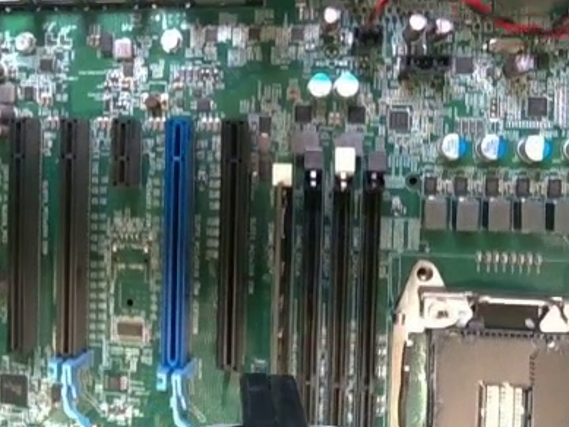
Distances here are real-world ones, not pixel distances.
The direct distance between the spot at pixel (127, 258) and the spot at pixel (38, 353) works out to 5.3 cm.
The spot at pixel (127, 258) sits 21.7 cm from the camera.
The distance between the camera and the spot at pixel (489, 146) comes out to 19.9 cm.
